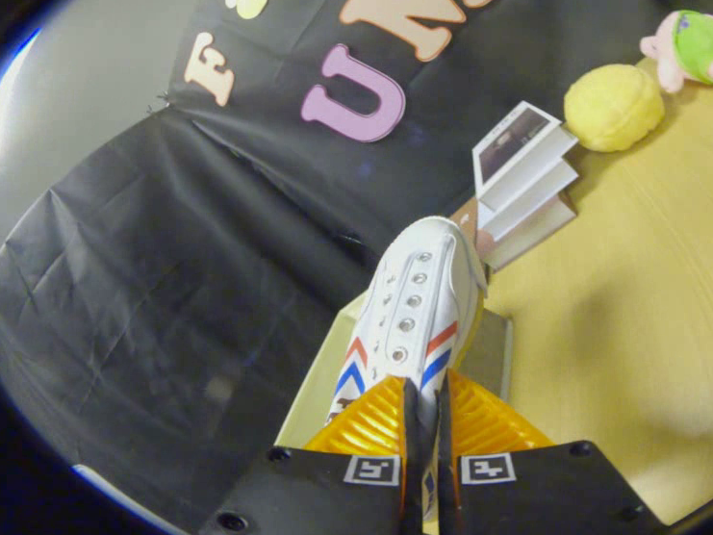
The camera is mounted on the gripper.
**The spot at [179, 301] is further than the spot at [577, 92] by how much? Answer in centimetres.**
57.1

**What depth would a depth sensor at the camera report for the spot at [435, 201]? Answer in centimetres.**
105.4

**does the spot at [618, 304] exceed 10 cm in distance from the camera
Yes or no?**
yes

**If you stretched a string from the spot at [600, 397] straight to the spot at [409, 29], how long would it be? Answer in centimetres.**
99.3

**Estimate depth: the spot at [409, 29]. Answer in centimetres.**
62.3

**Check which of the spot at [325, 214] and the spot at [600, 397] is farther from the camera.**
spot at [325, 214]

